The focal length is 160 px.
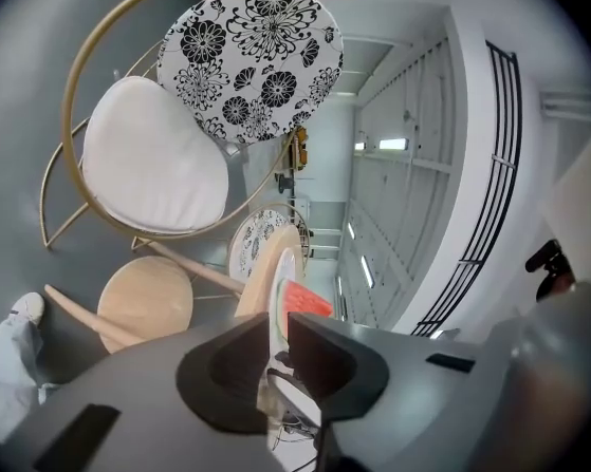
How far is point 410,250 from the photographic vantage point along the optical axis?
2527mm

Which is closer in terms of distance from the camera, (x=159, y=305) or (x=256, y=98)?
(x=256, y=98)

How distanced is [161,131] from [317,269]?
19.156 feet

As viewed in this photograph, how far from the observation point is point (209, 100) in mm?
273

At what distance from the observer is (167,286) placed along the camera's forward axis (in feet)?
1.384

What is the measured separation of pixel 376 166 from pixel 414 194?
186.1 centimetres

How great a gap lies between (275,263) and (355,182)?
610.5 centimetres

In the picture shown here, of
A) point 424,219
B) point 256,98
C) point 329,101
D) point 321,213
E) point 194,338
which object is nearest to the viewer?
point 194,338

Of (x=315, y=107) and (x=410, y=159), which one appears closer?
(x=315, y=107)

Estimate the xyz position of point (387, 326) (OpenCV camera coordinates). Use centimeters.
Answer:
(173.4, 167.4, 256.4)

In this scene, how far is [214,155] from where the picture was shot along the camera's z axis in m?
0.394

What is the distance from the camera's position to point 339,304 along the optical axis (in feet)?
16.709

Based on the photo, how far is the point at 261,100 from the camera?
322mm

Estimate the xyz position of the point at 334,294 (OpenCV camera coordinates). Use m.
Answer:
(1.417, 2.075, 5.508)

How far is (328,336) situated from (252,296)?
0.085m

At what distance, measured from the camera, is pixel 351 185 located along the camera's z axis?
226.27 inches

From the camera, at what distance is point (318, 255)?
5.970 m
